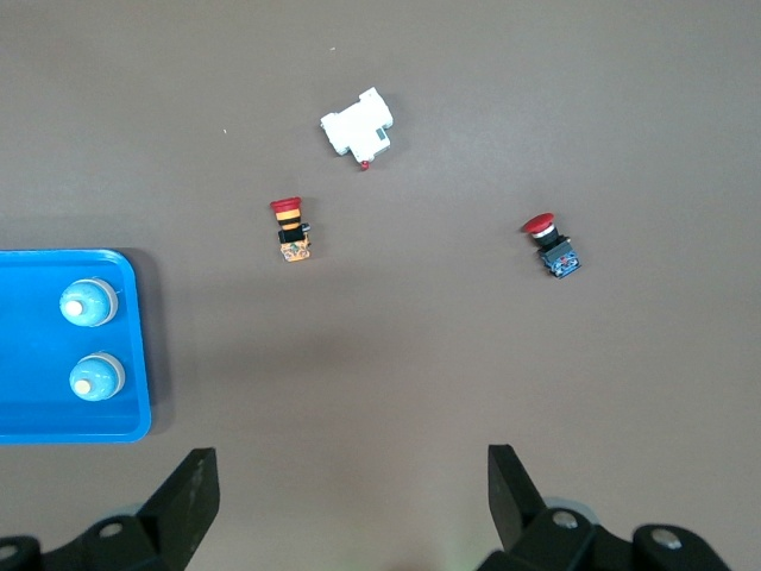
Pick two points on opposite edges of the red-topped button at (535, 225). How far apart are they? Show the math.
True size ≈ 3.7 cm
Edge pixels: (524, 231), (553, 217)
Apparent size = √((553 − 524)² + (231 − 217)²) = 32 px
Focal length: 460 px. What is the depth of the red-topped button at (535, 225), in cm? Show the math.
Depth = focal length × true size / apparent size = 460 × 3.7 / 32 = 53.2 cm
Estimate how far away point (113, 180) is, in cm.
58.6
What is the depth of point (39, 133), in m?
0.58
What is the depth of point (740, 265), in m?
0.59
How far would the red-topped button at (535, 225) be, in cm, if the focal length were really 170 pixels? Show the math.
Depth = focal length × true size / apparent size = 170 × 3.7 / 32 = 19.7 cm
